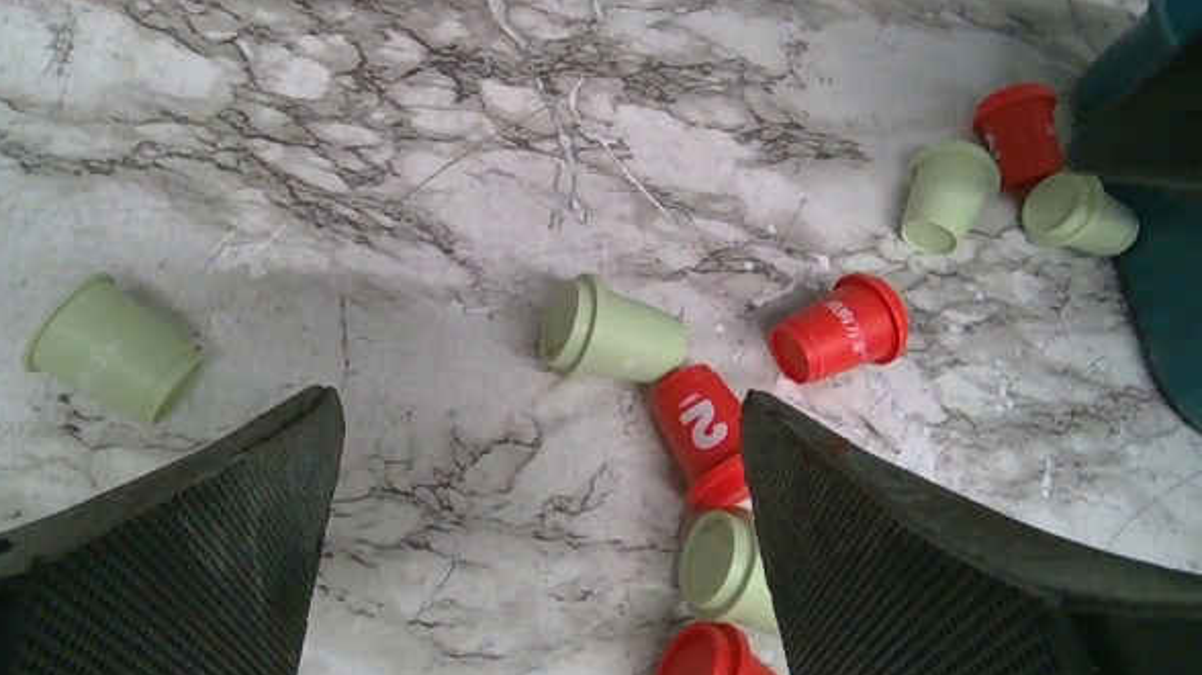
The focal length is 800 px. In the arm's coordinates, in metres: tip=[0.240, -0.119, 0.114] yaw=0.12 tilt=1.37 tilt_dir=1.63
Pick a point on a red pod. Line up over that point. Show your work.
Red pod: at (696, 408)
Spot straight below the gripper: (430, 533)
Error right in the picture ≈ 0.079 m
Error up in the picture ≈ 0.039 m
Picture right, in the arm's axes = (cos(yaw), sin(yaw)) = (cos(0.12), sin(0.12)) = (0.993, 0.120)
Picture up, in the arm's axes = (-sin(yaw), cos(yaw)) = (-0.120, 0.993)
Move = error right × picture right + error up × picture up = 0.079 × (0.993, 0.120) + 0.039 × (-0.120, 0.993) = (0.074, 0.048) m
New position = tip + move = (0.240, -0.119) + (0.074, 0.048) = (0.314, -0.071) m
Distance to move = √(0.074² + 0.048²) = 0.088 m
Lined up already (within 0.02 m)? 0.088 ≥ 0.02, so no
